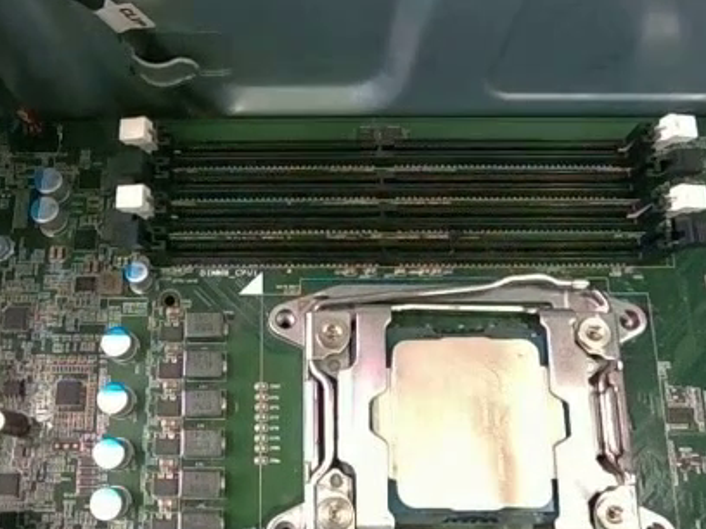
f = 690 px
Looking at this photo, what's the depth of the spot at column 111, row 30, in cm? approximately 16.8 centimeters
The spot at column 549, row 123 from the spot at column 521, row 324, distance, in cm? approximately 6.2 centimeters
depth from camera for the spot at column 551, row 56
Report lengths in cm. approximately 19.0 centimeters
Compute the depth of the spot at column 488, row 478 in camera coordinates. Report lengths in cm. approximately 17.2 centimeters
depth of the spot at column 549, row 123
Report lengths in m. approximately 0.211 meters
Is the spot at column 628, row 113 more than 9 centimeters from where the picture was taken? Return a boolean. true
